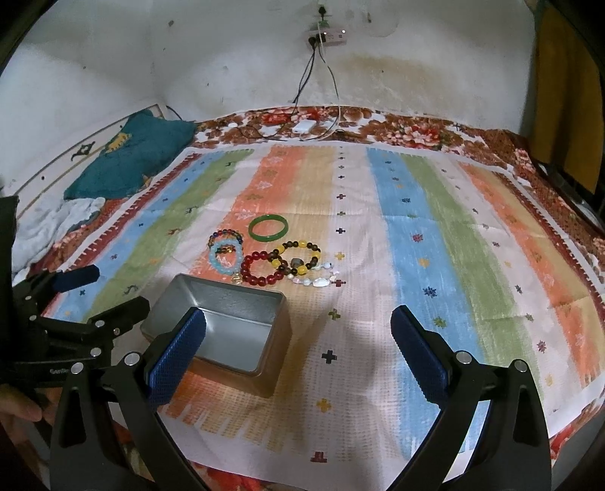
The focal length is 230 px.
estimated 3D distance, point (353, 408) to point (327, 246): 251 mm
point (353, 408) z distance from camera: 188 mm
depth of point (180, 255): 377 mm
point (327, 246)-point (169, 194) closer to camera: point (327, 246)
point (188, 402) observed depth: 183 mm
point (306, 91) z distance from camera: 925 mm
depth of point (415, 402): 180 mm
